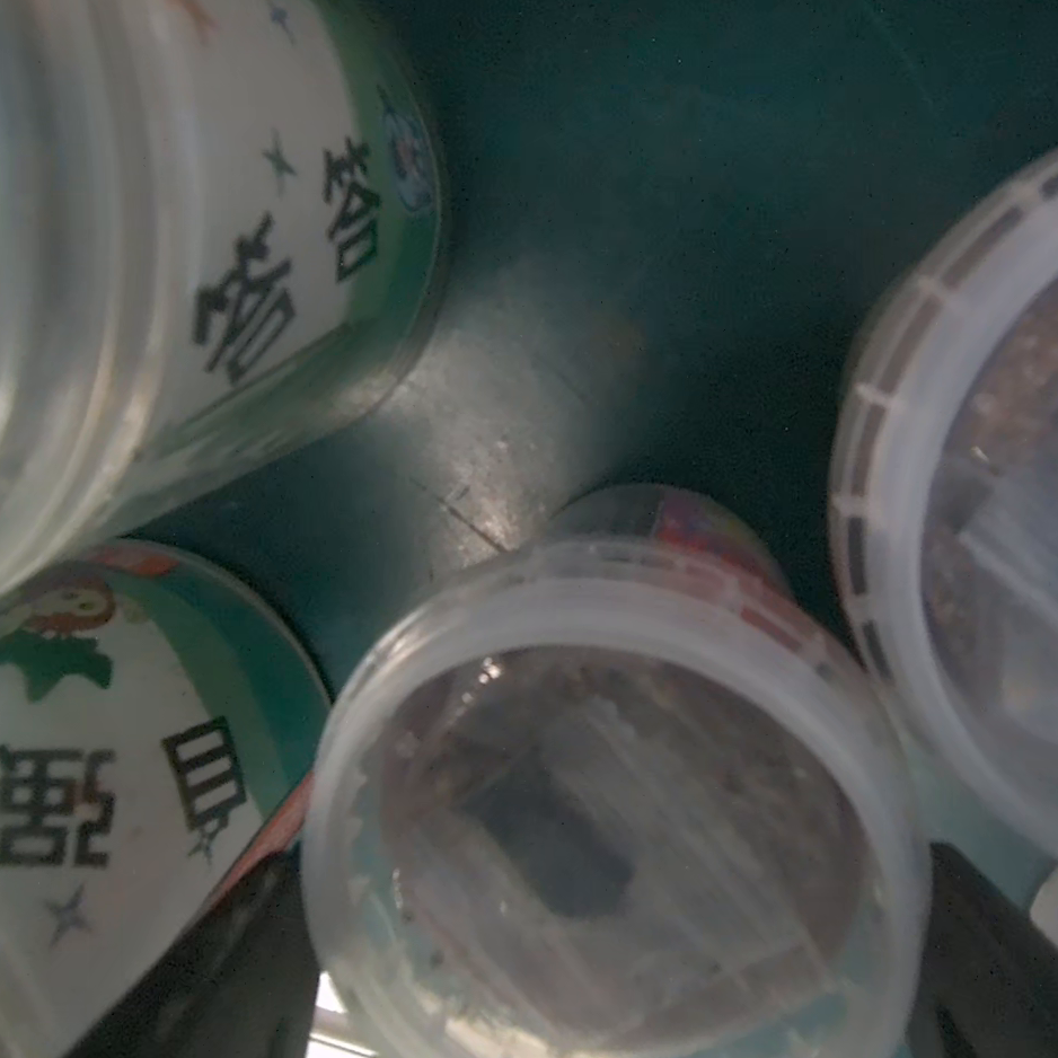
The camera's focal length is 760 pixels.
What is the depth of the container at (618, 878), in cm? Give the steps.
Actual size ≈ 6.7 cm
Edge pixels: (355, 1026), (879, 707)
Size in pixels = sqrt((879 - 355)^2 + (1026 - 707)^2) = 613 px
Depth = focal length * actual size / size in pixels = 760 * 6.7 / 613 = 8.3 cm
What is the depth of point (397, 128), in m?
0.12
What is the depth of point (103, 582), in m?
0.14
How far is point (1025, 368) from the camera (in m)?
0.07
